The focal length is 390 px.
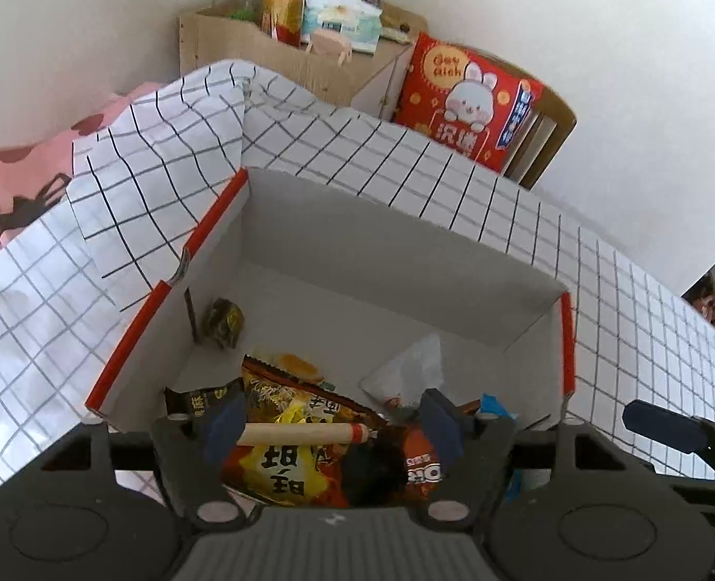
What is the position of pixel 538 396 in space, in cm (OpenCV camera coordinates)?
(13.9, 7.9, 26.8)

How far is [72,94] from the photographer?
39.9cm

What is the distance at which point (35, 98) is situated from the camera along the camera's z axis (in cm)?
34.0

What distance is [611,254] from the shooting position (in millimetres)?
521

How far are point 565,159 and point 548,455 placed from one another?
119.6cm

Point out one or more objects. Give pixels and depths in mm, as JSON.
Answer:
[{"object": "tan stick snack", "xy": [304, 434], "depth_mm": 199}, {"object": "red-edged box", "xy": [448, 267], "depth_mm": 308}]

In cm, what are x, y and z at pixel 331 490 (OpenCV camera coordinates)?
(-1.3, 11.0, 19.6)

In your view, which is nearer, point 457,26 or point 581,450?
point 581,450

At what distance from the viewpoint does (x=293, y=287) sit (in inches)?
13.66

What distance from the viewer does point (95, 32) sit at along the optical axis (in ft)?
1.220

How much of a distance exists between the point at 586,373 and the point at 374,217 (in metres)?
0.297

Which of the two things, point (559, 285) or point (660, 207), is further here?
point (660, 207)

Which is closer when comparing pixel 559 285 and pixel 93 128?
pixel 559 285

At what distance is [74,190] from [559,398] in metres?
0.475

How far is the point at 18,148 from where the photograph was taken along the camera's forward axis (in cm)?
34.7

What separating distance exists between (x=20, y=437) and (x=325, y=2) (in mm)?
801

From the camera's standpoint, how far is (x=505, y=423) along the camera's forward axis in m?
0.097

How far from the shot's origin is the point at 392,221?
29.1cm
